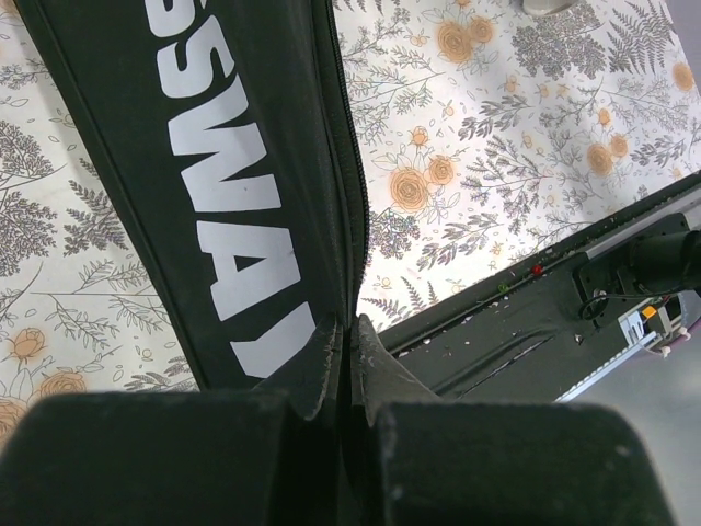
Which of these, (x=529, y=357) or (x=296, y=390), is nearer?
(x=296, y=390)

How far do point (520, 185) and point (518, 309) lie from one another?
131 mm

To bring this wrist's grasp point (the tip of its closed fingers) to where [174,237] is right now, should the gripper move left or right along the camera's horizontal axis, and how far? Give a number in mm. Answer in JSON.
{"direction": "left", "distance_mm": 120}

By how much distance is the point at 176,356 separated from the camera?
1.032ft

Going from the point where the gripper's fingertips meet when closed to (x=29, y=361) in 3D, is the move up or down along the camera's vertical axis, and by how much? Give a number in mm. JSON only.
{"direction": "down", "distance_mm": 44}

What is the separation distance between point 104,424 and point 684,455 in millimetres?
643

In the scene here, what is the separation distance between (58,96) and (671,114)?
0.682 meters

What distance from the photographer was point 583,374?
0.446 meters

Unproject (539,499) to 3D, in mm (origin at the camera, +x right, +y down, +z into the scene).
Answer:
(13, 16, 30)

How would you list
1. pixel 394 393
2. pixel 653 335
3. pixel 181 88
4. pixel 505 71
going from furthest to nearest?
pixel 653 335, pixel 505 71, pixel 181 88, pixel 394 393

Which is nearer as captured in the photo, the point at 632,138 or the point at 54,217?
the point at 54,217

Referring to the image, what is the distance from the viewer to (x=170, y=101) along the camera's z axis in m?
0.287

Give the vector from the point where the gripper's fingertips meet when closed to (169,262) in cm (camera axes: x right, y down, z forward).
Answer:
(-12.7, -2.3, 15.0)

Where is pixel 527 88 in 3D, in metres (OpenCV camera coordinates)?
(0.193, -0.197, 0.467)

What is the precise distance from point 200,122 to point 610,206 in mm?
456

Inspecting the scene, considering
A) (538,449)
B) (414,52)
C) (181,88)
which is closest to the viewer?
(538,449)

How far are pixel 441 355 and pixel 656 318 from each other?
295 mm

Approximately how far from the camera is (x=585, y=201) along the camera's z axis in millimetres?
480

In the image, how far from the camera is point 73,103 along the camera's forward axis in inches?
11.96

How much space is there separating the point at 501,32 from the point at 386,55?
0.152 meters

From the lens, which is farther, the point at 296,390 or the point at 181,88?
the point at 181,88

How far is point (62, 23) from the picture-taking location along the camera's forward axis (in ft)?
0.983

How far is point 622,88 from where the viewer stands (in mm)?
524

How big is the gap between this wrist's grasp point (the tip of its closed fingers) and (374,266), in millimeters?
232

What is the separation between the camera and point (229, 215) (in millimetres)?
260

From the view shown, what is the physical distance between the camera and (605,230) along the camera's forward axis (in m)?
0.486

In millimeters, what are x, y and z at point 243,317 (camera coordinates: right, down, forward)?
(-62, 29, 246)
